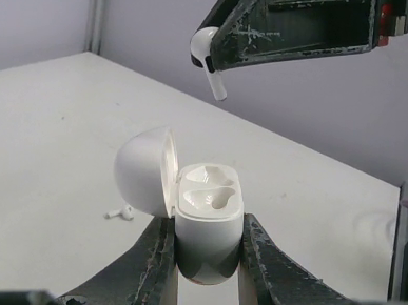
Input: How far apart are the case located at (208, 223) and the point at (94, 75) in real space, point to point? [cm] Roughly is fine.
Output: Approximately 76 cm.
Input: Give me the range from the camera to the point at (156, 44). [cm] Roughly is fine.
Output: Approximately 90 cm.
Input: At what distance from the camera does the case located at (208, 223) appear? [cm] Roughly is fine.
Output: Approximately 11 cm.
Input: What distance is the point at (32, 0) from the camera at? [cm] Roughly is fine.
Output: Approximately 77 cm.
